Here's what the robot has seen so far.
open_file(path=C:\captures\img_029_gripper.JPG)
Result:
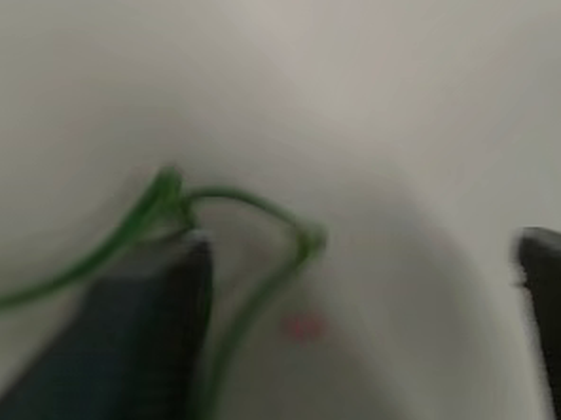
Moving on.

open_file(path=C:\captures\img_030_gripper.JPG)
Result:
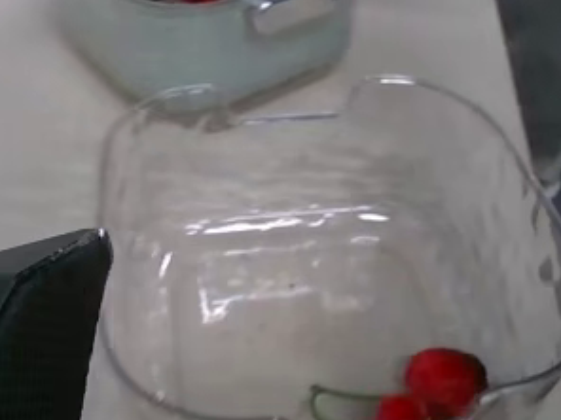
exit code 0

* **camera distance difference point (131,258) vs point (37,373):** 24.7 cm
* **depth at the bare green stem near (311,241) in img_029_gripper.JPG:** 12.1 cm
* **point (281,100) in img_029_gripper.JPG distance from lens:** 12.5 cm
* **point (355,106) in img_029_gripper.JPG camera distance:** 13.2 cm
